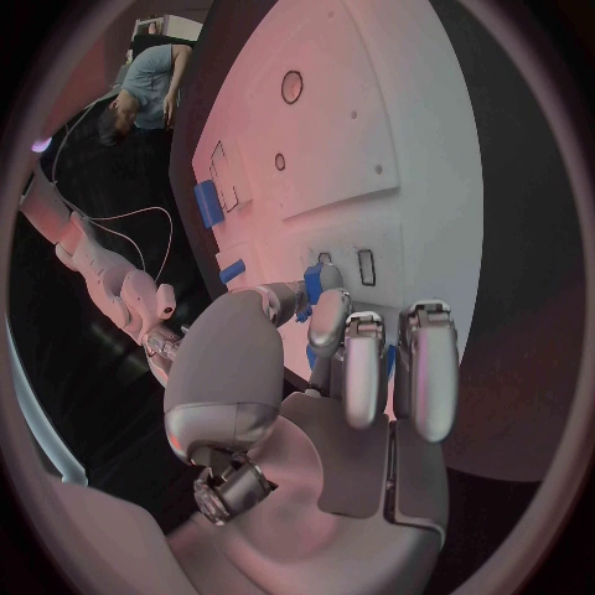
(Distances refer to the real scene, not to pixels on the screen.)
pixel x=190, y=229 → pixel x=196, y=218 length: 11.7 cm
depth of pixel x=190, y=229: 46.0 cm
more distant of pixel x=305, y=207 / pixel x=196, y=218: Pixel x=196, y=218
